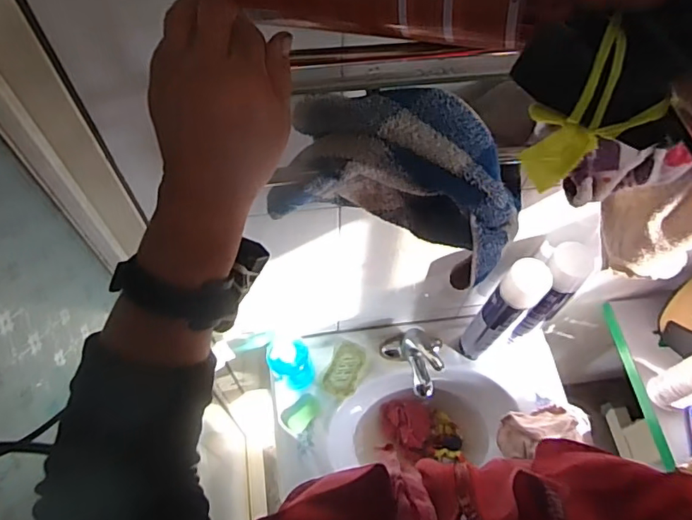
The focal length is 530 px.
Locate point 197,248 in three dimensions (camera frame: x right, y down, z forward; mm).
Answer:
(-90, -7, 323)

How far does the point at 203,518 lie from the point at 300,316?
68.9 centimetres

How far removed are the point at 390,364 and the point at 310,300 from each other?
20.3cm

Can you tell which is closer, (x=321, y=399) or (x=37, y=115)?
(x=37, y=115)

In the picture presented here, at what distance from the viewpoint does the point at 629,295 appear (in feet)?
3.518

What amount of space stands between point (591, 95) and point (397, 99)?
232mm

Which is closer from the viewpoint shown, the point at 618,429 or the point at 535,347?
the point at 535,347

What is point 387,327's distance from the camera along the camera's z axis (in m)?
1.063

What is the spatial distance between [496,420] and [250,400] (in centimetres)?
85.5

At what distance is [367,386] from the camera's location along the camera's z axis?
103.1 centimetres

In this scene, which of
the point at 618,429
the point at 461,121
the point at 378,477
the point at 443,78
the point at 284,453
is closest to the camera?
the point at 378,477

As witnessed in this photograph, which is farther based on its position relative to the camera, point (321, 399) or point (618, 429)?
point (618, 429)

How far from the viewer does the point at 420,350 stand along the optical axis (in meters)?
0.998

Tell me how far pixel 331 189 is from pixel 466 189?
11.8cm

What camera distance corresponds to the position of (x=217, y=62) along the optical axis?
0.301 metres

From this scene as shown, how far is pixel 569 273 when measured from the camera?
805 mm

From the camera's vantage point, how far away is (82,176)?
0.551 meters

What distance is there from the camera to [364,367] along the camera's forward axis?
1041 mm

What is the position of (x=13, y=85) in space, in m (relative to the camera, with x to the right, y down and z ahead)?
(-0.276, -0.145, 0.442)

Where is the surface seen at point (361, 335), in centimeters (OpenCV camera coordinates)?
(3.0, 14.9, 105.2)

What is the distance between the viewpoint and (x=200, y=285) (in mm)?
330

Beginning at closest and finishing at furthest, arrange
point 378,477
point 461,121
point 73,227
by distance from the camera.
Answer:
point 378,477 < point 461,121 < point 73,227

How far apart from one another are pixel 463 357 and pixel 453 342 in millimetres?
41
